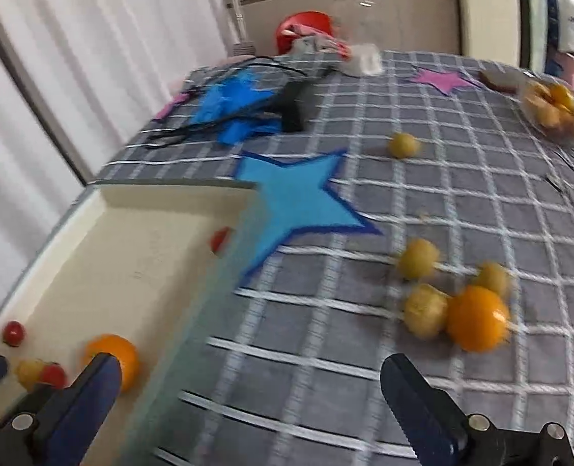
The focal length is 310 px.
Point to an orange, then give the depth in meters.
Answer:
(479,318), 0.134 meters

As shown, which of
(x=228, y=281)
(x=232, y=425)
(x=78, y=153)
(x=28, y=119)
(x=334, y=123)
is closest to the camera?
(x=232, y=425)

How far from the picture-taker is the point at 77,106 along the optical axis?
1.997 feet

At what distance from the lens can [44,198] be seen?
0.553m

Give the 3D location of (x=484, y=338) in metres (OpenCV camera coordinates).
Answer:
(0.104, 0.050, 0.132)

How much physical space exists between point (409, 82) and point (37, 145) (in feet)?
2.403

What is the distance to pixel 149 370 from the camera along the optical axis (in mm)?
173

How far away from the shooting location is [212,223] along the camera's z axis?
255 mm

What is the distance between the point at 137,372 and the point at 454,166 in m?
0.304

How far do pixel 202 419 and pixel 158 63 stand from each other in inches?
46.89

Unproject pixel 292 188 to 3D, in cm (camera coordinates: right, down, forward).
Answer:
(0.5, -3.8, 26.9)

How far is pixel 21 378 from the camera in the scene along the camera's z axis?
5.92 inches

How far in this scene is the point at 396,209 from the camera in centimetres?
23.1

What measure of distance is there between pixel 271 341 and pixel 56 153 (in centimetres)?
69.6

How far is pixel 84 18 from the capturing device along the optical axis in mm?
556

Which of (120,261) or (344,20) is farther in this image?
(344,20)

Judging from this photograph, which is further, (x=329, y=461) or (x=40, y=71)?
(x=40, y=71)

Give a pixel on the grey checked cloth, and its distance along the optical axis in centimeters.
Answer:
(336, 405), 14.5 centimeters

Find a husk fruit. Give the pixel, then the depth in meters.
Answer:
[426,312], 0.150 meters

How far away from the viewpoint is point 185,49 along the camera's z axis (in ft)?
3.793
